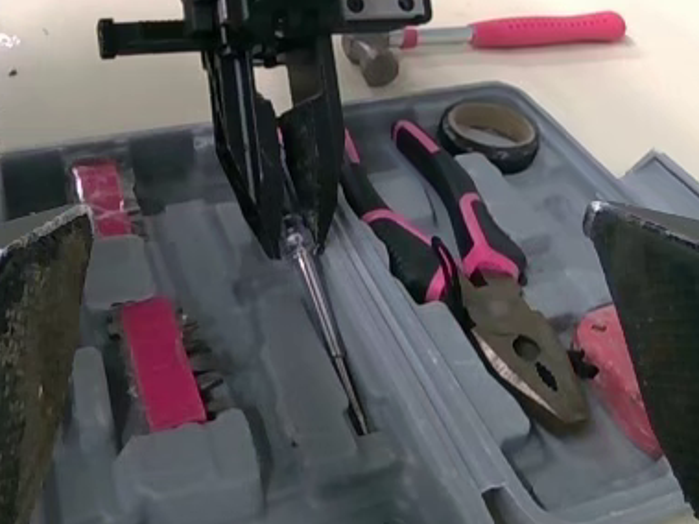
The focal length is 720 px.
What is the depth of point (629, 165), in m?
0.324
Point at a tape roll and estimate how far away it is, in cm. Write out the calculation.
Location: (493, 128)
Opposite edges: (442, 116), (538, 150)
Apparent size = √((538 − 442)² + (150 − 116)²) = 102 px
Physical size ≈ 4.2 cm
Distance from the camera = focal length × physical size ÷ apparent size = 720 × 4.2 ÷ 102 = 29.6 cm
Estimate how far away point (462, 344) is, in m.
0.227
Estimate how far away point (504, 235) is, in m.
0.263
